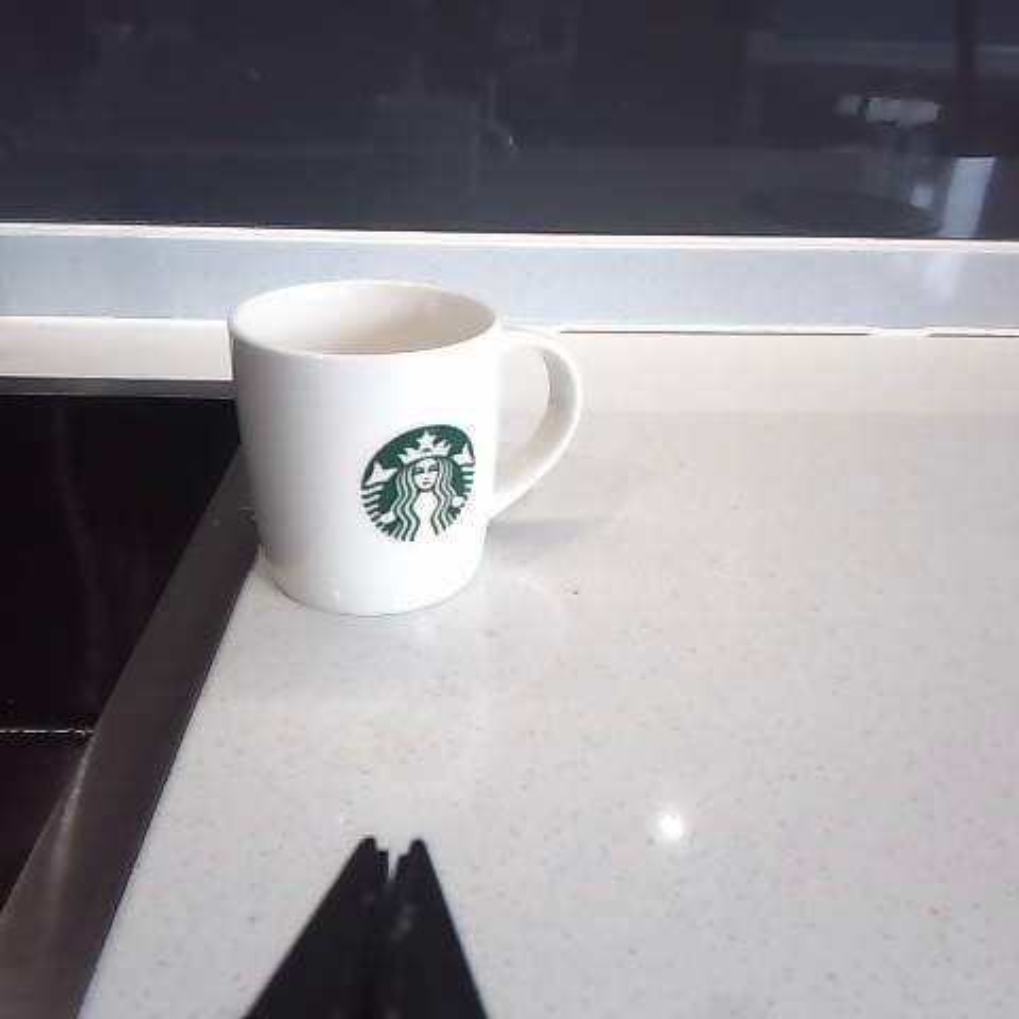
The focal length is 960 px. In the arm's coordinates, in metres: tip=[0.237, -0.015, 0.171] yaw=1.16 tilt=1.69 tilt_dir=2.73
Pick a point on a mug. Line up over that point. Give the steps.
Mug: pixel (393, 446)
Where the gripper would land: below the picture
Gap right in the picture: about -0.020 m
Gap up in the picture: about 0.190 m
Picture right, in the arm's axes = (cos(yaw), sin(yaw)) = (cos(1.16), sin(1.16)) = (0.399, 0.917)
Picture up, in the arm's axes = (-sin(yaw), cos(yaw)) = (-0.917, 0.399)
Move = gap right * picture right + gap up * picture up = -0.020 * (0.399, 0.917) + 0.190 * (-0.917, 0.399) = (-0.182, 0.057) m
Goal = tip + move = (0.237, -0.015) + (-0.182, 0.057) = (0.055, 0.042) m
Distance to move = sqrt((-0.182)^2 + 0.057^2) = 0.191 m
Lined up already (within 0.02 m)? 0.191 >= 0.02, so no
